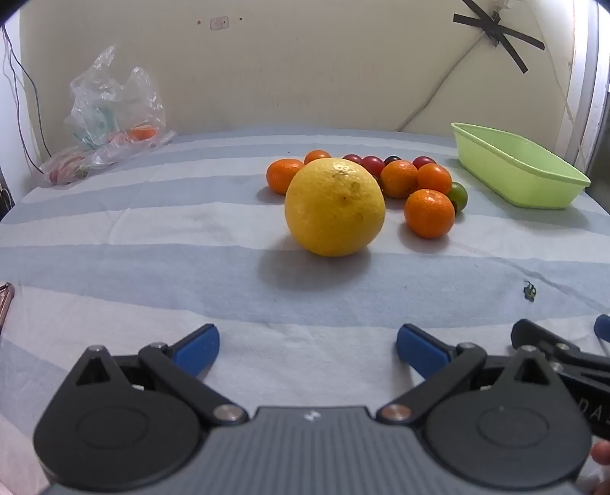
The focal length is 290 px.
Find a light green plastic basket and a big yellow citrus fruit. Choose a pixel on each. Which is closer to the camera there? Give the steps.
Light green plastic basket: pixel (524, 172), depth ≈ 21.5 cm
Big yellow citrus fruit: pixel (335, 205), depth ≈ 16.0 cm
Depths: 16.0 < 21.5
Closer: big yellow citrus fruit
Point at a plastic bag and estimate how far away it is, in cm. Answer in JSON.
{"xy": [115, 121], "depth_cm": 38.0}
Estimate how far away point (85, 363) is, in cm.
6.6
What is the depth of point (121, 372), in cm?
6.6
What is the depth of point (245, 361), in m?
0.137
